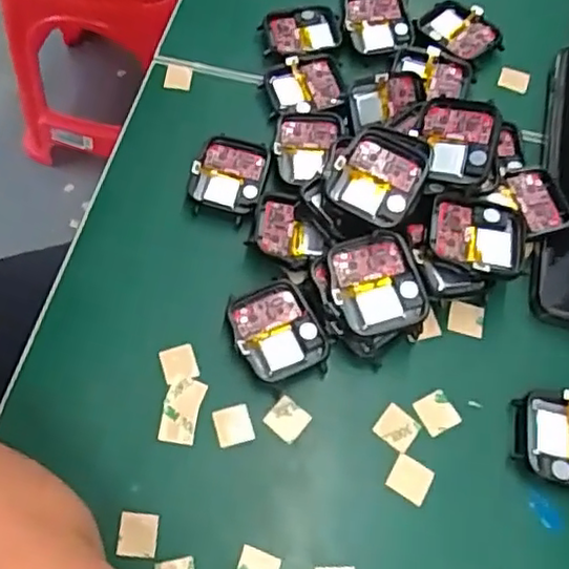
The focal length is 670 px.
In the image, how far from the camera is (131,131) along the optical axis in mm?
376

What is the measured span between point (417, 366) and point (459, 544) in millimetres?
71

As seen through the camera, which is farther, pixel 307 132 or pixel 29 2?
pixel 29 2

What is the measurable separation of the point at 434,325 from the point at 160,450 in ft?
0.45

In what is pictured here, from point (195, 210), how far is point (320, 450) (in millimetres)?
129

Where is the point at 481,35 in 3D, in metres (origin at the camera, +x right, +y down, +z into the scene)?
(0.115, -0.147, 0.394)

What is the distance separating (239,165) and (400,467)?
16.0 cm

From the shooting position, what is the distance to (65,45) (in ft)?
4.06

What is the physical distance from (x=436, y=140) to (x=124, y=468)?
0.21m

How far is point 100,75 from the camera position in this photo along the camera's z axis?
1.28 m

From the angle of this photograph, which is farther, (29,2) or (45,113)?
(45,113)

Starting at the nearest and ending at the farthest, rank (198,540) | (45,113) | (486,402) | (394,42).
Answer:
(198,540) < (486,402) < (394,42) < (45,113)

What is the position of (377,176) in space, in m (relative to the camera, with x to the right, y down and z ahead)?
(0.042, -0.050, 0.311)

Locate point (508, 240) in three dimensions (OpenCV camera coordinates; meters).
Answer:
(0.102, -0.022, 0.324)

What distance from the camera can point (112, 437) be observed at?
11.73 inches

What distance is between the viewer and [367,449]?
0.30 metres

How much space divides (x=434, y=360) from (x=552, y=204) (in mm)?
97

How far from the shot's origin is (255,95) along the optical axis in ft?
1.24

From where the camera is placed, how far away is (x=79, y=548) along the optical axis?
22.2cm

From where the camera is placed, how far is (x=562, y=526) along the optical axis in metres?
0.30

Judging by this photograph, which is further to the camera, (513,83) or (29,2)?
(29,2)

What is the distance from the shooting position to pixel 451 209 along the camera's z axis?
32.4cm

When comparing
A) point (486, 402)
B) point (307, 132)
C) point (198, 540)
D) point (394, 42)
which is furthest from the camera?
point (394, 42)
